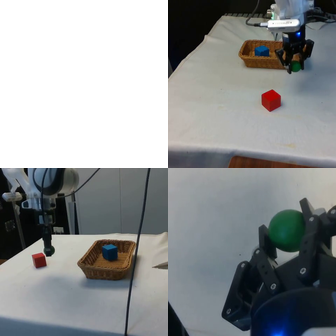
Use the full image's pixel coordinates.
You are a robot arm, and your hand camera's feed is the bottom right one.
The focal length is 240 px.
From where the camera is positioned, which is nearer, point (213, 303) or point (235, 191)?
point (235, 191)

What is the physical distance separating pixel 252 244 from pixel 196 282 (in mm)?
155

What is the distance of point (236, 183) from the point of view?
13.17 inches

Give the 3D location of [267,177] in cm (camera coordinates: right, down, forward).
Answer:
(2.1, -9.8, 32.3)

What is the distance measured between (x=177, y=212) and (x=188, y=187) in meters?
0.051

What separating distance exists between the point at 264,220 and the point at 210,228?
0.089m

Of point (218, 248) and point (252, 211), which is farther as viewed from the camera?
point (218, 248)

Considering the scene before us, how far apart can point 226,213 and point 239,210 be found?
0.022m

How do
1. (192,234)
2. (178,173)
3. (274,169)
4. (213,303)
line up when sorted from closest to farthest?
(274,169), (178,173), (192,234), (213,303)

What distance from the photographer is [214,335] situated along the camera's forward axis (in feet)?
1.955

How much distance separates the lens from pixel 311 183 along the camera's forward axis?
32.0 centimetres

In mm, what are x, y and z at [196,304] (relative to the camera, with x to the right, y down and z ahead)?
(-118, 114, 524)

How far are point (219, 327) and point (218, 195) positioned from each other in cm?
33.8

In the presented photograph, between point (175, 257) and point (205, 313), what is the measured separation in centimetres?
16.2

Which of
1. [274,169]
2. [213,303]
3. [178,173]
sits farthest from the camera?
[213,303]

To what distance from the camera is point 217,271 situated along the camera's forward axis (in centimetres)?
45.1

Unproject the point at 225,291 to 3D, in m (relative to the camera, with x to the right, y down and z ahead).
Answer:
(-0.053, 0.078, 0.484)

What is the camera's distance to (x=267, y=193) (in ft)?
1.107

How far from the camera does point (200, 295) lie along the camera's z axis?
0.503 metres

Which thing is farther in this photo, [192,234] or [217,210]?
[192,234]

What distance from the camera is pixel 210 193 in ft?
1.144

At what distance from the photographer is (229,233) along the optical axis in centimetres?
39.0

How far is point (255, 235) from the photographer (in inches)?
15.20
